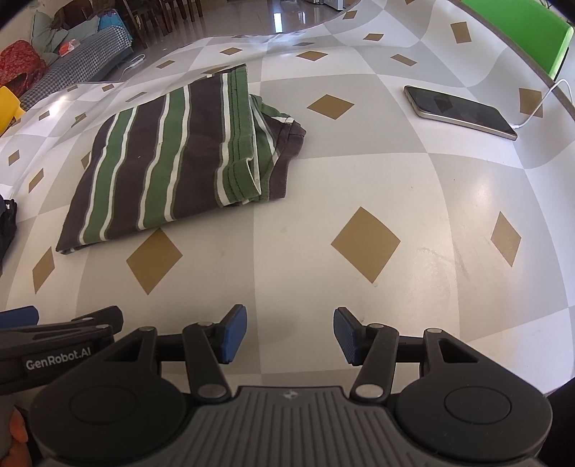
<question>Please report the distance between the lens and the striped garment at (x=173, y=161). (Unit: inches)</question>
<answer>Roughly 9.0 in from the viewpoint.</answer>
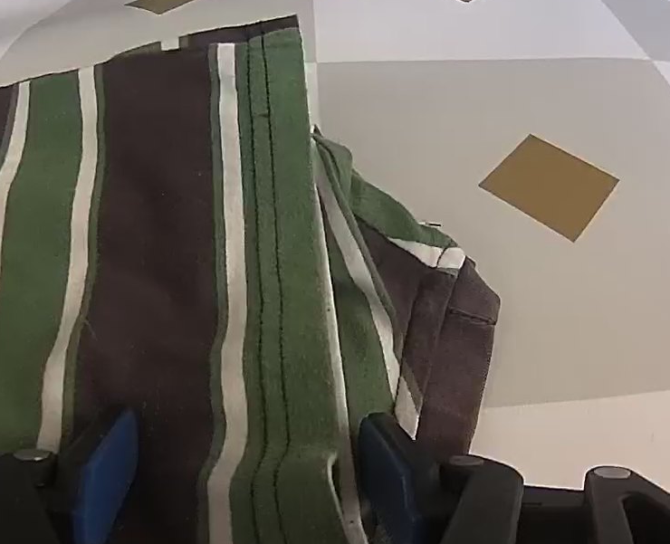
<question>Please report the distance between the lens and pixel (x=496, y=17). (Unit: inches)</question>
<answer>Roughly 13.7 in from the viewpoint.</answer>
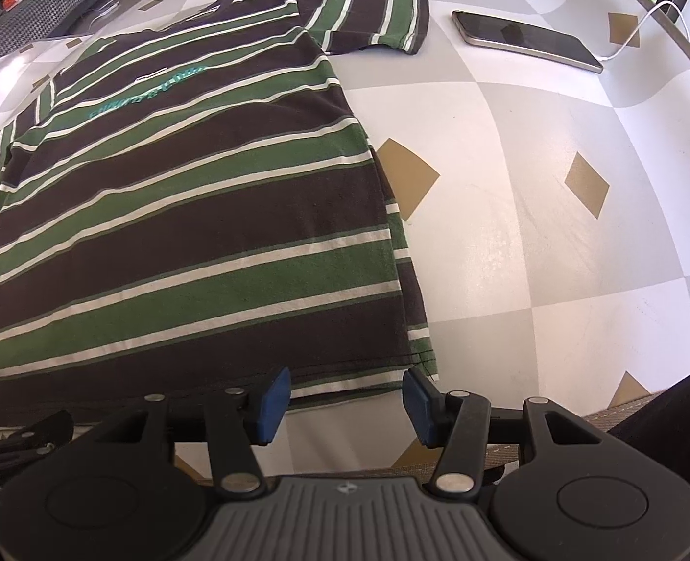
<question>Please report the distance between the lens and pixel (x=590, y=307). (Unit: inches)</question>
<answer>Roughly 9.2 in from the viewpoint.</answer>
